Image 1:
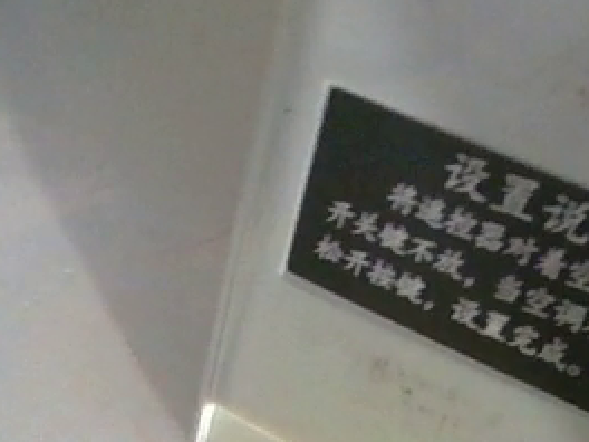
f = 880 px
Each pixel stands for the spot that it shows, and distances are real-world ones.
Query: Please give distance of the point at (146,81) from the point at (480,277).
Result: 4.8 centimetres
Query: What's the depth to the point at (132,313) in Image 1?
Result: 10.9 centimetres
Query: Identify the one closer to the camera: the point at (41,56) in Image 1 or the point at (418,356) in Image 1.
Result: The point at (418,356) in Image 1
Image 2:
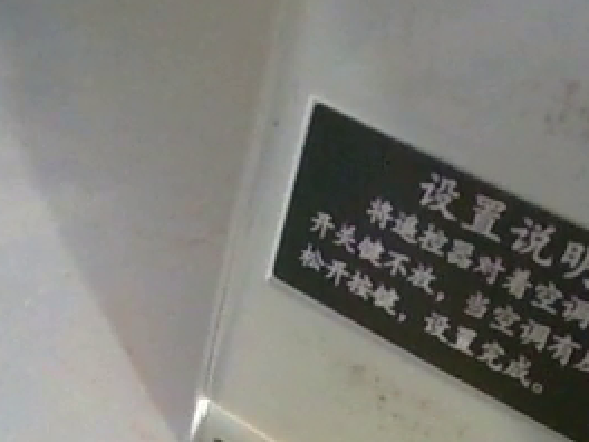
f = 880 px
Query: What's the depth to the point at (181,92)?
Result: 10.0 centimetres
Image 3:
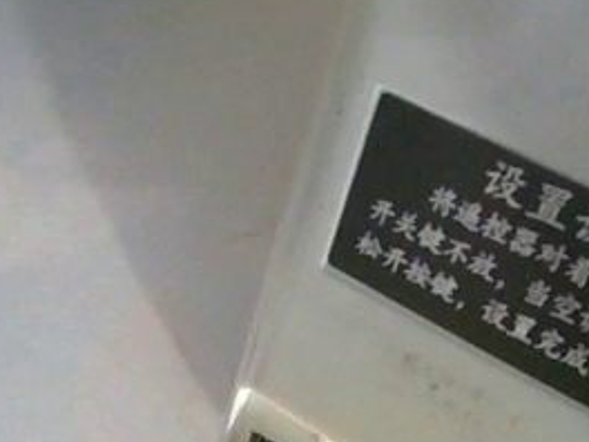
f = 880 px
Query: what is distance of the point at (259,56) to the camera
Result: 9.8 centimetres
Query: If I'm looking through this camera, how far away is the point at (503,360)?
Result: 7.0 centimetres
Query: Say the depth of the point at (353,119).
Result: 7.3 centimetres
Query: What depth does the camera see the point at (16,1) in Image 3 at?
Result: 11.6 centimetres
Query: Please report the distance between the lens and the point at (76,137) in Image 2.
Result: 11.0 centimetres
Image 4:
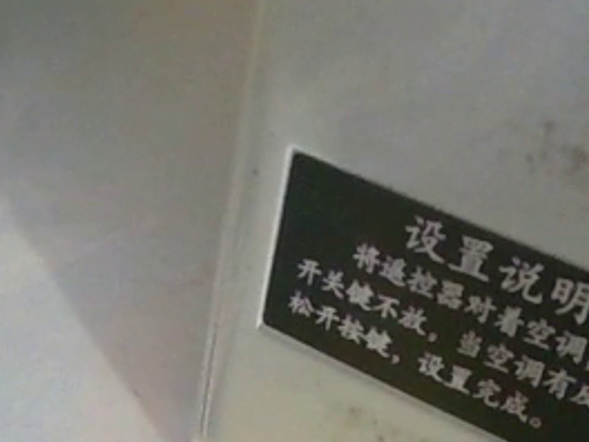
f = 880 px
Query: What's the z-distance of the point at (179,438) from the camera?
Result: 11.4 centimetres
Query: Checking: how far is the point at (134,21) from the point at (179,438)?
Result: 5.2 centimetres
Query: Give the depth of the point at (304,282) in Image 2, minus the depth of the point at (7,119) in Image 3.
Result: -4.6 centimetres
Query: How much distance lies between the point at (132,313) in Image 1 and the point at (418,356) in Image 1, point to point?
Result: 4.8 centimetres
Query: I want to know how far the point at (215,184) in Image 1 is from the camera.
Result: 9.9 centimetres
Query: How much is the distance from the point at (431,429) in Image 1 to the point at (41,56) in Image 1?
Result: 6.3 centimetres
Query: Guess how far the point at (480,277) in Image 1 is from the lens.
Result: 6.7 centimetres
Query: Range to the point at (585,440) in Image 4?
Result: 6.4 centimetres
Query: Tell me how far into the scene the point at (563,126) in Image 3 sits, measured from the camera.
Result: 6.3 centimetres
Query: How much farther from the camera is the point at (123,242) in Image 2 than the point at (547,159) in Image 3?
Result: 4.7 centimetres
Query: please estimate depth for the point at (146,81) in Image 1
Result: 10.0 centimetres
